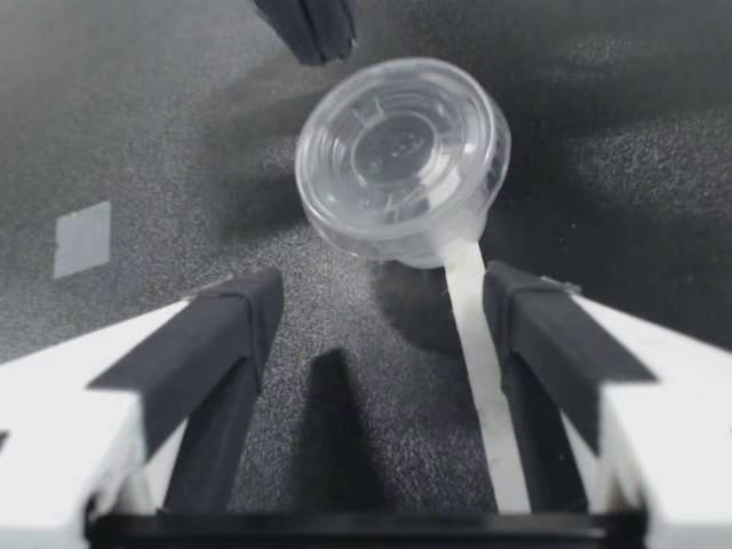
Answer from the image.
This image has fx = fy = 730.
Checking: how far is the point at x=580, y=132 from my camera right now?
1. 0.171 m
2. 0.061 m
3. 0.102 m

1. 0.171 m

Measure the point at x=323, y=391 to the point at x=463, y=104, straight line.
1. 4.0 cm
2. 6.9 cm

2. 6.9 cm

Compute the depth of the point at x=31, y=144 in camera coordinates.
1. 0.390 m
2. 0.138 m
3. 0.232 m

3. 0.232 m

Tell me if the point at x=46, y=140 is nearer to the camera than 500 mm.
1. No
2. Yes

2. Yes

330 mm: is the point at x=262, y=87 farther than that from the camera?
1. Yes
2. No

2. No

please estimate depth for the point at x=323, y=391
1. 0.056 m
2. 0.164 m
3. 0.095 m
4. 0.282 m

2. 0.164 m

